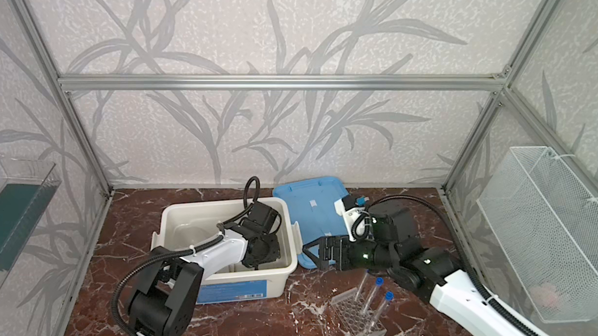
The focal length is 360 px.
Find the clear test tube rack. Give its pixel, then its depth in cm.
(356, 320), 90.9 cm
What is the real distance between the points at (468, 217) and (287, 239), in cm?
69.5
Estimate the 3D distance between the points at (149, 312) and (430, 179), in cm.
108.5
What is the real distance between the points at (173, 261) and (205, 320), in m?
0.393
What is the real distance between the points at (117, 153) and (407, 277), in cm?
97.4
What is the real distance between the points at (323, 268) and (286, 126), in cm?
56.2
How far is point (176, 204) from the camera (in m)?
0.953
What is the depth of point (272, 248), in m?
0.924
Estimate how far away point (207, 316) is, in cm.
93.8
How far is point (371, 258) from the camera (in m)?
0.654
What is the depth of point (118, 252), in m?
1.074
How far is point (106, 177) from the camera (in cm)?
122.4
